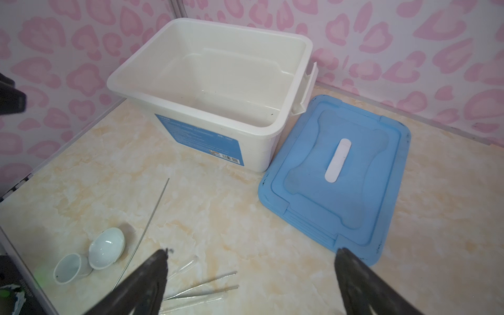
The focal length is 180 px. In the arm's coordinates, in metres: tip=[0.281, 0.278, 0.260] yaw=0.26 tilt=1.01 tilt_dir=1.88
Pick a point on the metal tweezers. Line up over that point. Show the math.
Metal tweezers: pixel (235, 287)
Where the gripper would land: (260, 268)
Offset right in the picture ~ -0.044 m
Offset up in the picture ~ -0.027 m
Picture right, in the arm's axes = (cos(yaw), sin(yaw)) = (cos(0.26), sin(0.26)) = (0.966, 0.257)
Picture up, in the arm's axes = (-sin(yaw), cos(yaw)) = (-0.257, 0.966)
Move = offset right * picture right + offset up * picture up = -0.044 * (0.966, 0.257) + (-0.027) * (-0.257, 0.966) = (-0.036, -0.037) m
New position = tip + move = (0.281, 0.278) + (-0.036, -0.037) = (0.245, 0.241) m
Length of the move = sqrt((-0.036)**2 + (-0.037)**2) = 0.052 m
Already lined up (within 0.02 m)? 0.052 >= 0.02, so no
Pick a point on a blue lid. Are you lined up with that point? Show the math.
Blue lid: pixel (342, 212)
Where the gripper would land: (260, 268)
Offset right in the picture ~ 0.156 m
Offset up in the picture ~ 0.082 m
Picture right, in the arm's axes = (cos(yaw), sin(yaw)) = (cos(0.26), sin(0.26)) = (0.966, 0.257)
Picture up, in the arm's axes = (-sin(yaw), cos(yaw)) = (-0.257, 0.966)
Move = offset right * picture right + offset up * picture up = 0.156 * (0.966, 0.257) + 0.082 * (-0.257, 0.966) = (0.130, 0.119) m
New position = tip + move = (0.281, 0.278) + (0.130, 0.119) = (0.411, 0.397) m
Length of the move = sqrt(0.130**2 + 0.119**2) = 0.176 m
Lined up (within 0.02 m)? 0.176 >= 0.02, so no
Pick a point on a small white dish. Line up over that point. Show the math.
Small white dish: pixel (107, 246)
Where the gripper would land: (260, 268)
Offset right in the picture ~ -0.292 m
Offset up in the picture ~ 0.036 m
Picture right, in the arm's axes = (cos(yaw), sin(yaw)) = (cos(0.26), sin(0.26)) = (0.966, 0.257)
Picture up, in the arm's axes = (-sin(yaw), cos(yaw)) = (-0.257, 0.966)
Move = offset right * picture right + offset up * picture up = -0.292 * (0.966, 0.257) + 0.036 * (-0.257, 0.966) = (-0.291, -0.040) m
New position = tip + move = (0.281, 0.278) + (-0.291, -0.040) = (-0.010, 0.238) m
Length of the move = sqrt((-0.291)**2 + (-0.040)**2) = 0.294 m
Already lined up (within 0.02 m)? 0.294 >= 0.02, so no
